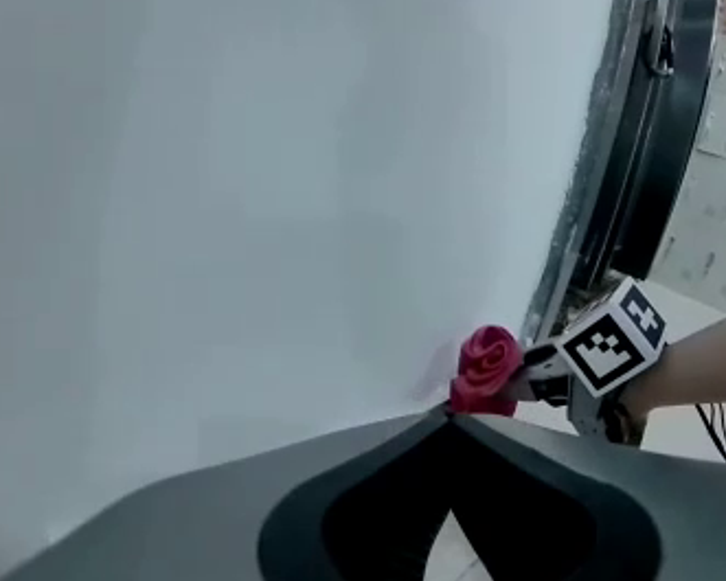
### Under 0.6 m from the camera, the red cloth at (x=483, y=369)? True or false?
true

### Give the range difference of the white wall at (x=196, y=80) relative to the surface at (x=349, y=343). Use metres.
about -0.143 m

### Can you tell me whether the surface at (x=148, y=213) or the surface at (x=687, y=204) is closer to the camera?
the surface at (x=148, y=213)

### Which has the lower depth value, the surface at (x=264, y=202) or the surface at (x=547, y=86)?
the surface at (x=264, y=202)

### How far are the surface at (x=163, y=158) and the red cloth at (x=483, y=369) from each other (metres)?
about 0.331 m

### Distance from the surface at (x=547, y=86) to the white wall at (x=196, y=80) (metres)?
about 0.330 m

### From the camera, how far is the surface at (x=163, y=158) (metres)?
about 0.151 m

